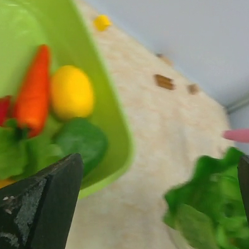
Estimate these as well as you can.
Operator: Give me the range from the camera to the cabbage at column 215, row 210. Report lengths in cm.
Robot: 17
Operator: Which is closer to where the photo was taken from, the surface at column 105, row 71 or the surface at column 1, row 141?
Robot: surface at column 1, row 141
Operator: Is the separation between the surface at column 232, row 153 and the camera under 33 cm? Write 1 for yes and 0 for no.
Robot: 1
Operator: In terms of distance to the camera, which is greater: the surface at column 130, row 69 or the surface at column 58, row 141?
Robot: surface at column 130, row 69
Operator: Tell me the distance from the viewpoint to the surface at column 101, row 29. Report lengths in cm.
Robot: 62
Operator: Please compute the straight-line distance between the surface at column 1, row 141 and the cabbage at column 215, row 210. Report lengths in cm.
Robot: 23
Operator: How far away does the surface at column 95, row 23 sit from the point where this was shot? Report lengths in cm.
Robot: 61
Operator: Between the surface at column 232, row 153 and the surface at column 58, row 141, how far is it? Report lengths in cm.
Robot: 23
